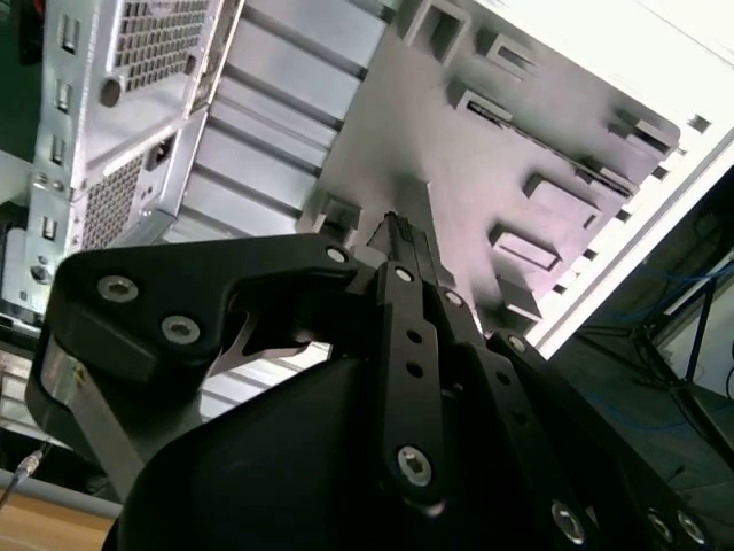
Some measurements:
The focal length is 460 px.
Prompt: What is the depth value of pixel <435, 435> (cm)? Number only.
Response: 7.3

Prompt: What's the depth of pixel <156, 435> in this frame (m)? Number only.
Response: 0.070

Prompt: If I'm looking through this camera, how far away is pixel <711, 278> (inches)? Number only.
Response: 41.4

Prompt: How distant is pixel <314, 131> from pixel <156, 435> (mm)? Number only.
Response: 294

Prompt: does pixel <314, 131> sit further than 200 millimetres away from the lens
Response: yep

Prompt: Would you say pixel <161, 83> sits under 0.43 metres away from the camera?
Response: yep

